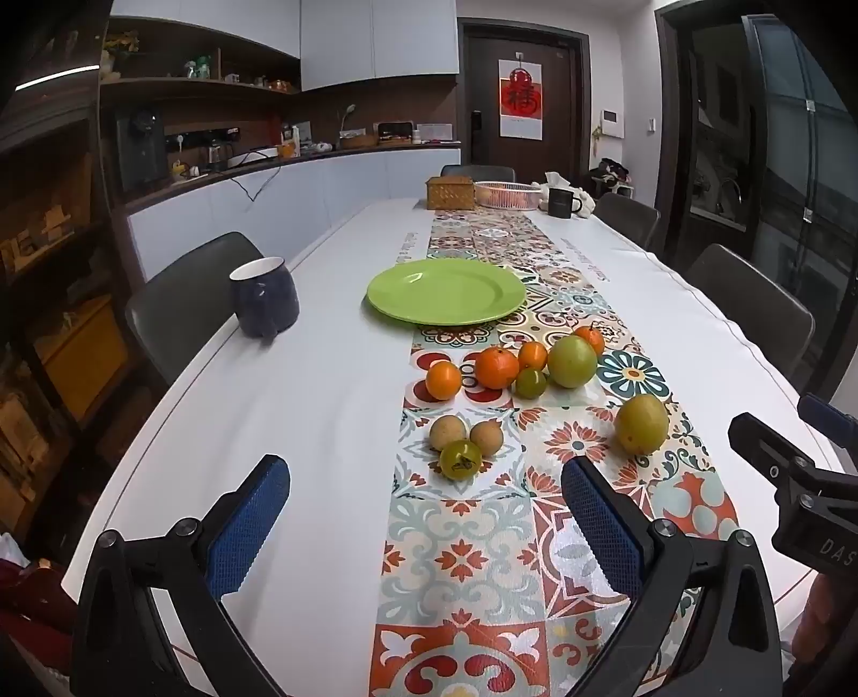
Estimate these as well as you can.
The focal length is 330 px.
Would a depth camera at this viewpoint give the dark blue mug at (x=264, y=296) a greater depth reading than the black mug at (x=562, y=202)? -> No
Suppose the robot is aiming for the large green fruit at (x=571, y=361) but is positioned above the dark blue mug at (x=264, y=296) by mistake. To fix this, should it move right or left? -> Right
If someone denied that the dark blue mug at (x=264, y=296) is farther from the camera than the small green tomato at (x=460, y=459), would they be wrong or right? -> Wrong
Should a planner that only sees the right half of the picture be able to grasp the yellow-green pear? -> Yes
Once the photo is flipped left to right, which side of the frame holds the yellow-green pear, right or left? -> Left
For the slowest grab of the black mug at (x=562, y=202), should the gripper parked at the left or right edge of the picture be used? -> Left
